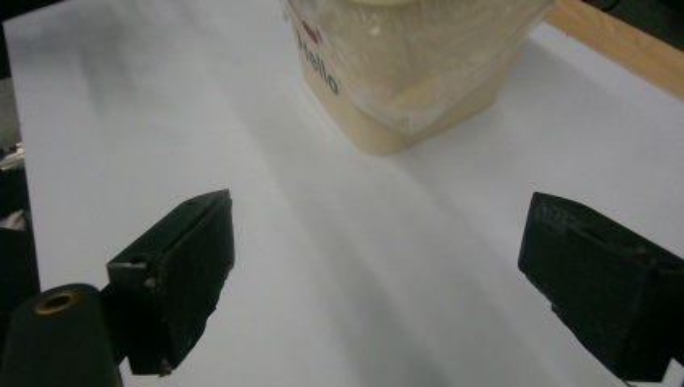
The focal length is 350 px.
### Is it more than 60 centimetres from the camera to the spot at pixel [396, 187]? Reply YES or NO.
NO

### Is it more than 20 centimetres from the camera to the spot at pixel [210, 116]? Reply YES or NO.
YES

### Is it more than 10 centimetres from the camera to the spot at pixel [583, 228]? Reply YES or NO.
NO

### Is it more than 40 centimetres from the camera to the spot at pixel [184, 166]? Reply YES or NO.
NO

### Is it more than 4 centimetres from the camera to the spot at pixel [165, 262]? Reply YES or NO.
YES

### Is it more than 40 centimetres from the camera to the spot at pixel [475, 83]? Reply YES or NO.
NO

